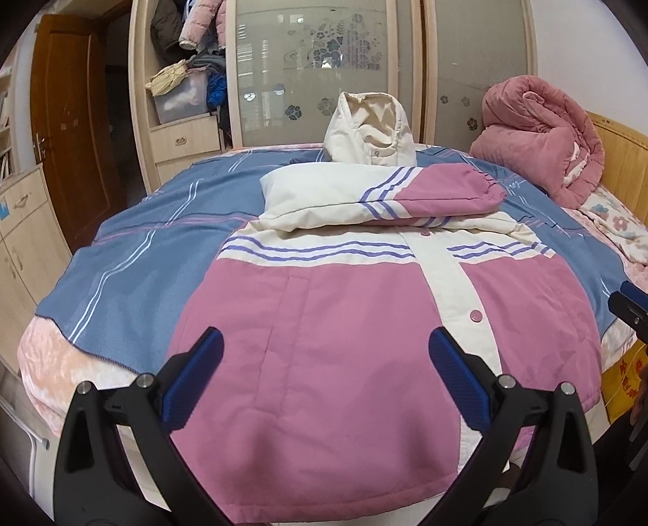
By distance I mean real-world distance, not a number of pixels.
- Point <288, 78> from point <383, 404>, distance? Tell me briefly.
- About 1234 millimeters apart.
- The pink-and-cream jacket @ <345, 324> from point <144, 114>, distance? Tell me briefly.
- About 1484 millimeters apart.
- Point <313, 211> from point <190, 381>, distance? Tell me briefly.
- About 275 millimeters apart.
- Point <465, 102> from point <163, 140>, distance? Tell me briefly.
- About 1658 millimeters apart.
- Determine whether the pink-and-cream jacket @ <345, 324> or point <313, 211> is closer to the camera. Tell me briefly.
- It looks like the pink-and-cream jacket @ <345, 324> is nearer.
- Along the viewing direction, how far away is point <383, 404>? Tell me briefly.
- I'd estimate 163 millimeters.
